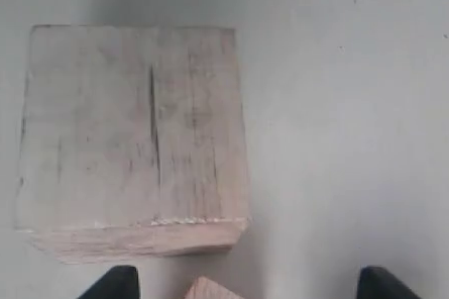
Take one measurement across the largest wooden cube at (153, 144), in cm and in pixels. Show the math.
True span ≈ 7.6 cm
Edge pixels: (21, 144), (244, 144)
Span in the image = 244 - 21 = 223 px
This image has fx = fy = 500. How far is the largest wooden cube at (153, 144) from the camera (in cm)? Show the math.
Depth = focal length × true span / span in the image = 500 × 7.6 / 223 = 17.0 cm
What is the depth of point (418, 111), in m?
0.294
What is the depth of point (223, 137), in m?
0.180
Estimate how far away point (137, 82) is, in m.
0.183
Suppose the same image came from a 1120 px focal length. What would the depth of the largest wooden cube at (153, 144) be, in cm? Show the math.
Depth = focal length × true span / span in the image = 1120 × 7.6 / 223 = 38.2 cm
